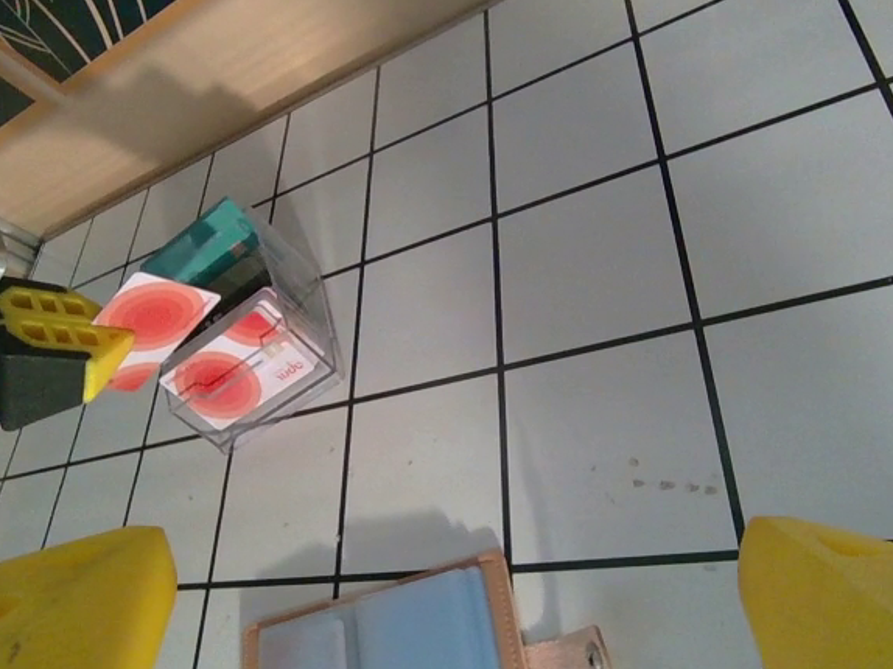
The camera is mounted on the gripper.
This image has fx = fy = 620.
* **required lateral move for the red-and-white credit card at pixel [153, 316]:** left
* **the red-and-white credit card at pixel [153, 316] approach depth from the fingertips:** 8.8 inches
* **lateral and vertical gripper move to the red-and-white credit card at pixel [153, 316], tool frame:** 6.0 inches left, then 2.6 inches down
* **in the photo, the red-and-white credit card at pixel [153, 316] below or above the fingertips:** above
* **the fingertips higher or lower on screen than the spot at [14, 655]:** higher
